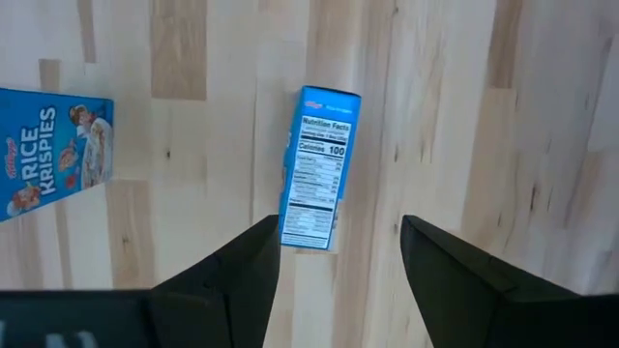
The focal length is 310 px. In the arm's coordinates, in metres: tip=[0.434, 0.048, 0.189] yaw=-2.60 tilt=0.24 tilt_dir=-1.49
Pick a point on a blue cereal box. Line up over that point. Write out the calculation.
Blue cereal box: pixel (314, 209)
Going straight down, the gripper lands at: (309, 175)
Gap right in the image ≈ 0.005 m
Gap up in the image ≈ -0.027 m
Image right, in the arm's axes = (cos(yaw), sin(yaw)) = (cos(-2.60), sin(-2.60)) = (-0.857, -0.516)
Image up, in the arm's axes = (-sin(yaw), cos(yaw)) = (0.516, -0.857)
Move = gap right × image right + gap up × image up = 0.005 × (-0.857, -0.516) + (-0.027) × (0.516, -0.857) = (-0.018, 0.021) m
Target = tip + move = (0.434, 0.048) + (-0.018, 0.021) = (0.416, 0.069) m
Distance to move = √((-0.018)² + 0.021²) = 0.028 m
Lined up before moving (within 0.02 m)? 0.028 ≥ 0.02, so no
